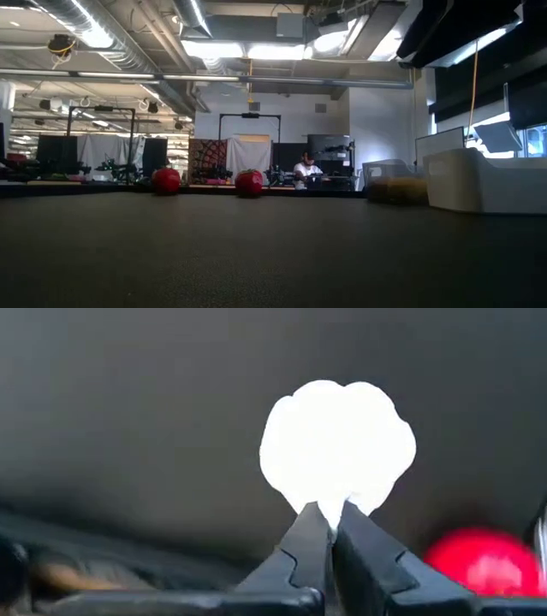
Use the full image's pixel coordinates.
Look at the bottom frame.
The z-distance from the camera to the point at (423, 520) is 0.237 m.
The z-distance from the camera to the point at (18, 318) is 0.217 m.
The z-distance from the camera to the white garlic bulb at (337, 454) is 0.120 m.
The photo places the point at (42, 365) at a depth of 0.227 m.
